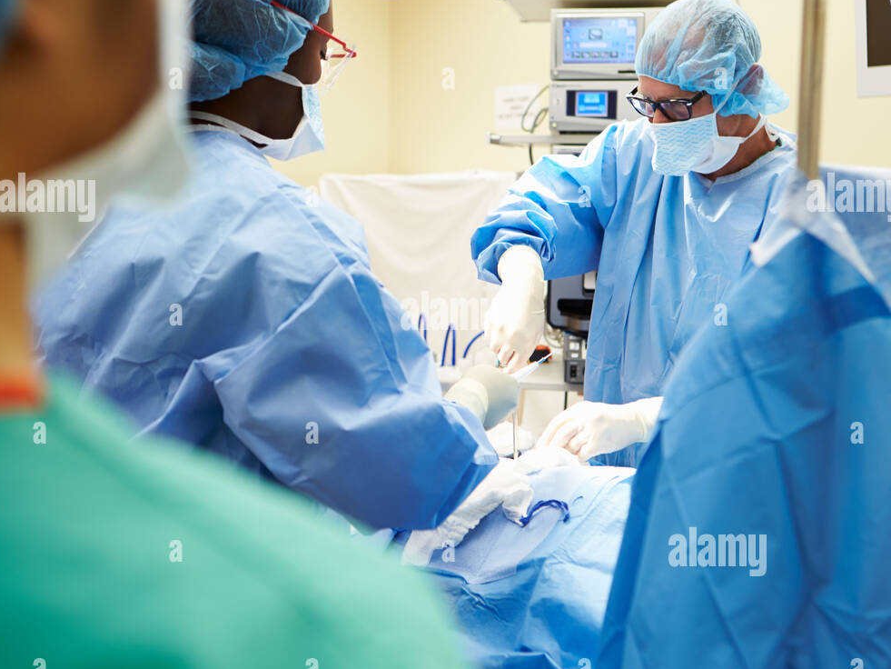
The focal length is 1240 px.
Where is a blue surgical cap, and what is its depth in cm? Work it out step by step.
Pixel: (710, 55)
Edge pixels: (654, 18), (788, 104)
Apparent size = sqrt((788 - 654)^2 + (104 - 18)^2) = 159 px
Physical size: about 20.4 cm
Depth = focal length * physical size / apparent size = 1240 * 20.4 / 159 = 159.1 cm
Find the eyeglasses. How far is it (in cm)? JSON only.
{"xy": [328, 58], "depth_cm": 135.7}
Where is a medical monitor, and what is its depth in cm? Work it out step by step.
Pixel: (596, 42)
Edge pixels: (552, 55), (660, 9)
Apparent size = sqrt((660 - 552)^2 + (55 - 9)^2) = 117 px
Physical size: about 20.3 cm
Depth = focal length * physical size / apparent size = 1240 * 20.3 / 117 = 215.1 cm
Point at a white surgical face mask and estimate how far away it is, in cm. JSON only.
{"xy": [102, 166], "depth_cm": 67.3}
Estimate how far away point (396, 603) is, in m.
0.653
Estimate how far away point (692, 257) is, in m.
1.633
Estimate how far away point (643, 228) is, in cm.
169.6
